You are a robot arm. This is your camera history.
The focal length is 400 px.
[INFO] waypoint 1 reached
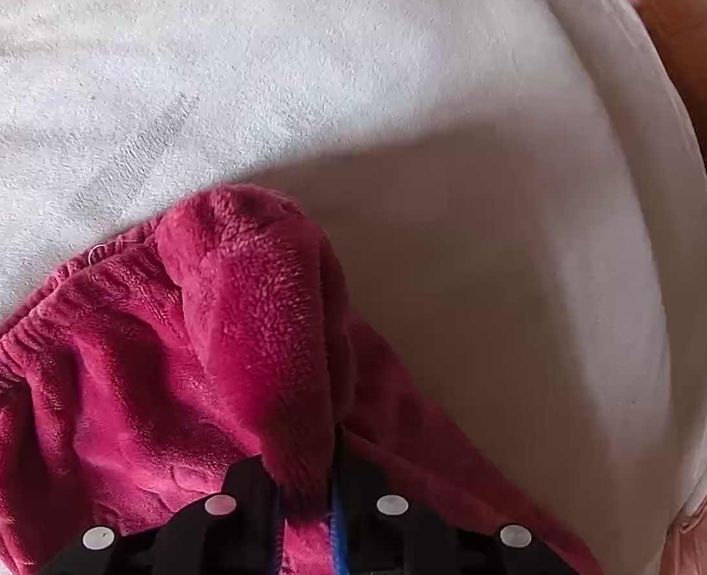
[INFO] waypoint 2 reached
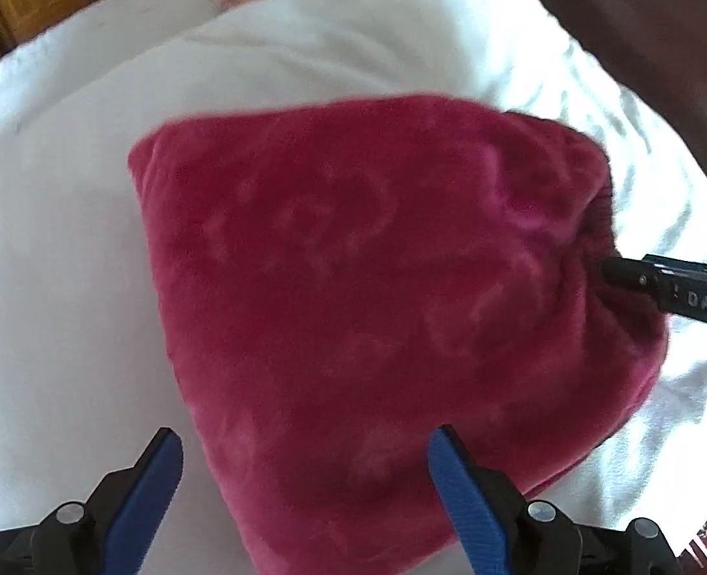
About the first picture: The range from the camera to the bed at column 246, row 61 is 199 millimetres.
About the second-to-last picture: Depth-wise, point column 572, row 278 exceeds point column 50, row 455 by 98 millimetres.
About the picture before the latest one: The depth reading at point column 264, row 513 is 74 millimetres.
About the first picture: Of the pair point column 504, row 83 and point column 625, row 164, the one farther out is point column 625, row 164.
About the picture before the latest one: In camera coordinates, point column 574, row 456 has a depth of 290 millimetres.
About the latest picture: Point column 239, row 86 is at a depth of 328 millimetres.
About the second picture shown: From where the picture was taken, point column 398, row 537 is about 148 millimetres away.
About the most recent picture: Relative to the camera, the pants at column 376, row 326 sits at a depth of 188 millimetres.
